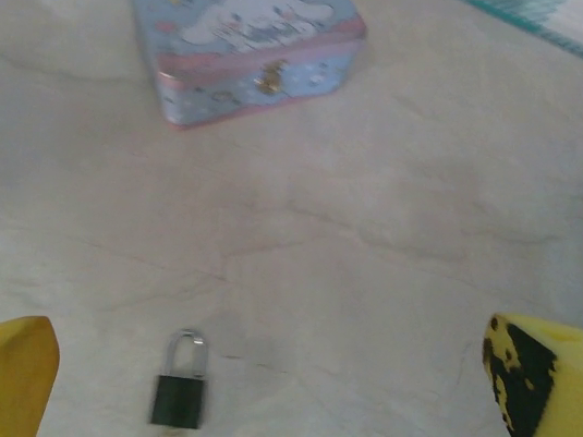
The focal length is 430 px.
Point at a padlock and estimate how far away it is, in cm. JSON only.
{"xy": [177, 409], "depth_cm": 26.5}
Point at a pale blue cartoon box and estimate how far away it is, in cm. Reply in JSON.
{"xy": [250, 27], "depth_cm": 33.0}
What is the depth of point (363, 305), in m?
0.321
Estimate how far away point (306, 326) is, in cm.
30.8
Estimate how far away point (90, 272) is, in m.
0.303
